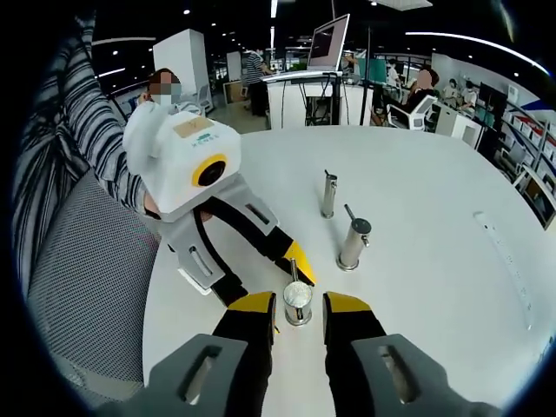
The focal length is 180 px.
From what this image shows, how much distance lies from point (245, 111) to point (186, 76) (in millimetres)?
1616

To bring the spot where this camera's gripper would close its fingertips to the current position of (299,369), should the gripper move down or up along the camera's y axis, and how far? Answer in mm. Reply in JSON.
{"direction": "down", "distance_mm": 79}

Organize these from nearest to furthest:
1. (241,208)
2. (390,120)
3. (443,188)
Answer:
(241,208) < (443,188) < (390,120)

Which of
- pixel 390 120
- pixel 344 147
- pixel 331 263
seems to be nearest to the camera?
pixel 331 263

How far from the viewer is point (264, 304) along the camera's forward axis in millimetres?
92

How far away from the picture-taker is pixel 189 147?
8.5cm

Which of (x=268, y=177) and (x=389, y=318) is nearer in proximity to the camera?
(x=389, y=318)

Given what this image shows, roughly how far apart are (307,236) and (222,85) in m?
5.07

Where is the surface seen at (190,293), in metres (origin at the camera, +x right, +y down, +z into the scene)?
(-0.114, 0.093, 0.176)

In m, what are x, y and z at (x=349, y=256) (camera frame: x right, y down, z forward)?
(0.061, 0.045, 0.177)

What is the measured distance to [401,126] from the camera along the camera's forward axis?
1710 millimetres

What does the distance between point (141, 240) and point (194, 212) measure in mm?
194

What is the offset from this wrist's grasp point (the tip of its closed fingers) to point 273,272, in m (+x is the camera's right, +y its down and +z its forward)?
(-0.022, 0.005, 0.071)

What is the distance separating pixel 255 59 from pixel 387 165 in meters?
3.21

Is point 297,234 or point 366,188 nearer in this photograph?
point 297,234

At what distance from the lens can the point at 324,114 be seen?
2.27m

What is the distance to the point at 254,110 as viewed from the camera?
3.23m

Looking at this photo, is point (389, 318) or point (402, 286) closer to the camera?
point (389, 318)

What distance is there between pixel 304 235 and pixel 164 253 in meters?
0.20

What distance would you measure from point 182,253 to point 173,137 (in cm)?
8.3

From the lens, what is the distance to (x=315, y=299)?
0.17 metres

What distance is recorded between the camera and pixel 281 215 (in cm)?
25.9

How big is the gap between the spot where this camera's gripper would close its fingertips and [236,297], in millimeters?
45

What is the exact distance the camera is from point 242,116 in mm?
3289

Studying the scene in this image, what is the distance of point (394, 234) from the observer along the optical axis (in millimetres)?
222

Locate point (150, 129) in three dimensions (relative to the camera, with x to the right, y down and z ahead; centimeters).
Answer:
(-8.3, -5.0, 7.8)

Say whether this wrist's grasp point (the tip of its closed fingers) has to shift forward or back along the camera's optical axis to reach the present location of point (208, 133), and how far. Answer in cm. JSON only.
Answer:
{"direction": "back", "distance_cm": 3.2}
